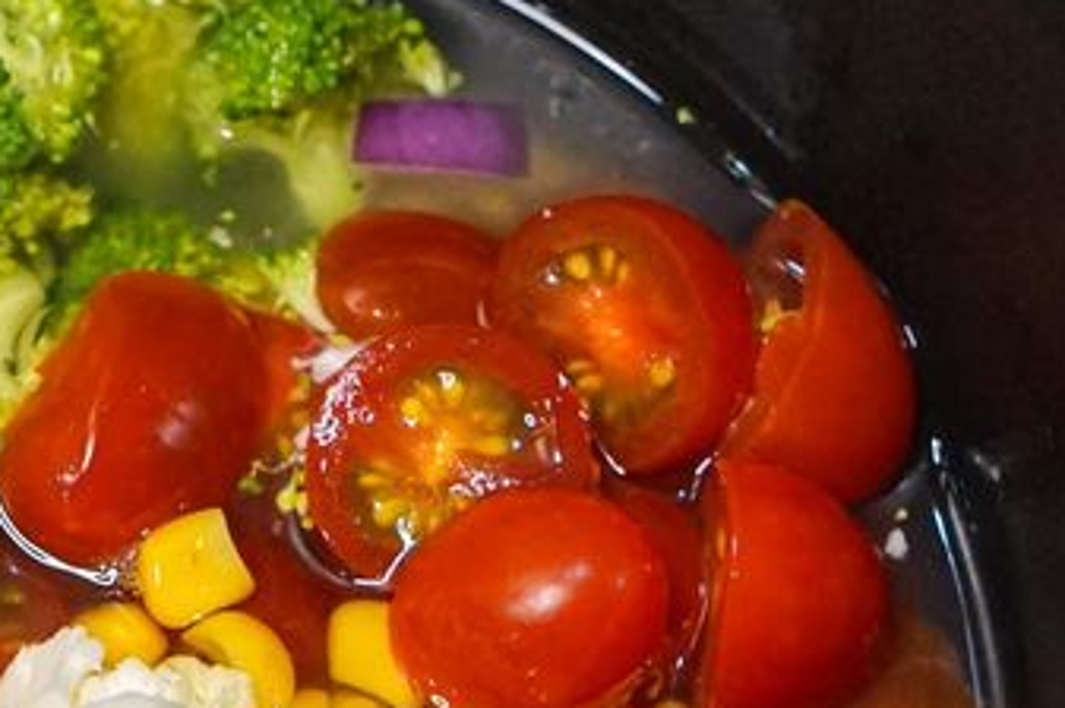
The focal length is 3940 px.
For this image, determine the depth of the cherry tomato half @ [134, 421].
It's roughly 10.8 inches from the lens.
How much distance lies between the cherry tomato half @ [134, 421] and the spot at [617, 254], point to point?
I'd say 1.5 inches.
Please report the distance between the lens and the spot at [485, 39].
About 11.8 inches.
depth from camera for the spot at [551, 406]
Depth: 11.0 inches.
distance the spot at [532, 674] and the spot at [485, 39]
2.2 inches
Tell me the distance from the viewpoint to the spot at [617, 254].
Maybe 11.1 inches.
